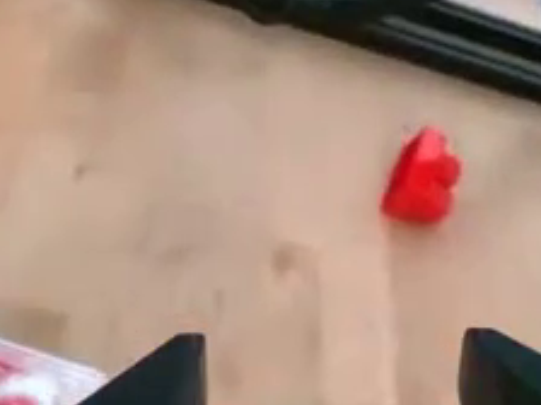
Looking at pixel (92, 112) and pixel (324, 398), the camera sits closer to pixel (324, 398).
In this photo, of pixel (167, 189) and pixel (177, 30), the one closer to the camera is pixel (167, 189).
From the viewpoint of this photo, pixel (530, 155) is 61 cm away.
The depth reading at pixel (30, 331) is 39 cm.
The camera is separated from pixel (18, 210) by 43 cm.
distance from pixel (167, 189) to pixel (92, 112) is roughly 7 cm
